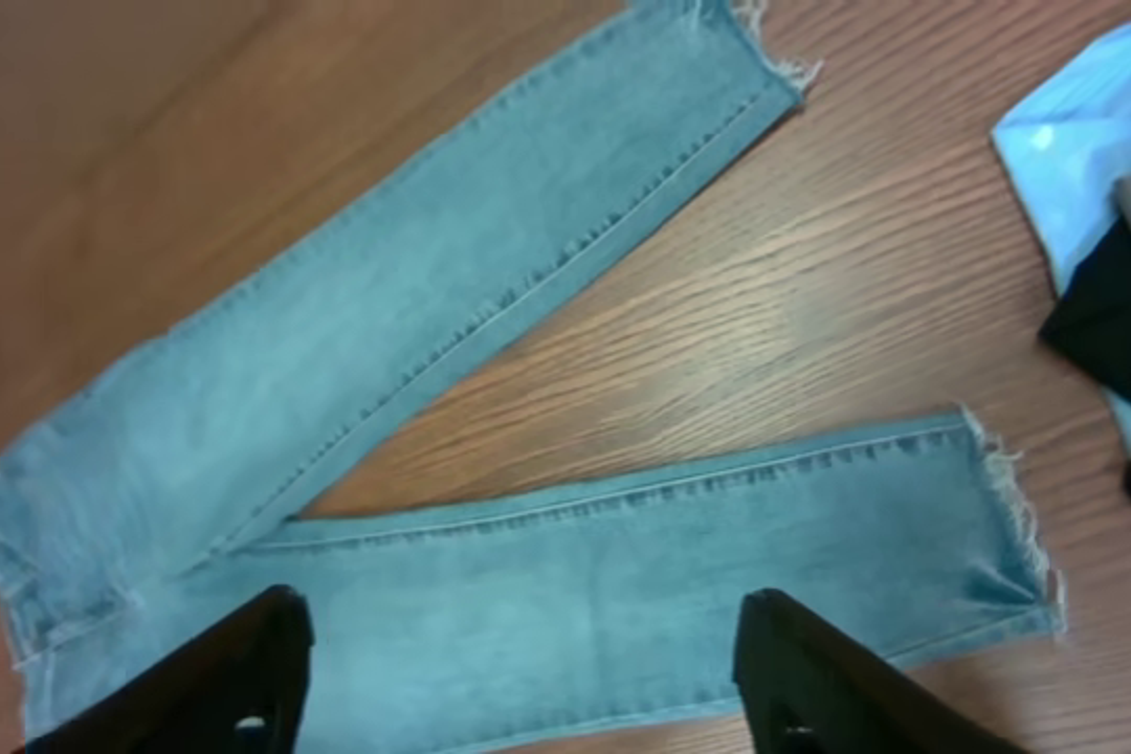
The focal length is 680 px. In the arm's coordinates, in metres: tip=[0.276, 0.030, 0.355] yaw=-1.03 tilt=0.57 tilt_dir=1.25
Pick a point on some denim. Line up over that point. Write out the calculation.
Denim: pixel (524, 614)
Spot straight below the gripper: (745, 428)
Offset right in the picture ≈ -0.152 m
Offset up in the picture ≈ -0.143 m
Picture right, in the arm's axes = (cos(yaw), sin(yaw)) = (cos(-1.03), sin(-1.03)) = (0.515, -0.857)
Picture up, in the arm's axes = (-sin(yaw), cos(yaw)) = (0.857, 0.515)
Move = offset right × picture right + offset up × picture up = -0.152 × (0.515, -0.857) + (-0.143) × (0.857, 0.515) = (-0.201, 0.057) m
Target = tip + move = (0.276, 0.030) + (-0.201, 0.057) = (0.075, 0.087) m
Length of the move = √((-0.201)² + 0.057²) = 0.209 m
Already lined up (within 0.02 m)? 0.209 ≥ 0.02, so no
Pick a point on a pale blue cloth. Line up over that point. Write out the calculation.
Pale blue cloth: pixel (1094, 124)
Spot straight below the gripper: (745, 428)
Offset right in the picture ≈ 0.172 m
Offset up in the picture ≈ 0.165 m
Picture right, in the arm's axes = (cos(yaw), sin(yaw)) = (cos(-1.03), sin(-1.03)) = (0.515, -0.857)
Picture up, in the arm's axes = (-sin(yaw), cos(yaw)) = (0.857, 0.515)
Move = offset right × picture right + offset up × picture up = 0.172 × (0.515, -0.857) + 0.165 × (0.857, 0.515) = (0.230, -0.062) m
Target = tip + move = (0.276, 0.030) + (0.230, -0.062) = (0.506, -0.032) m
Length of the move = √(0.230² + (-0.062)²) = 0.238 m
Already lined up (within 0.02 m)? 0.238 ≥ 0.02, so no
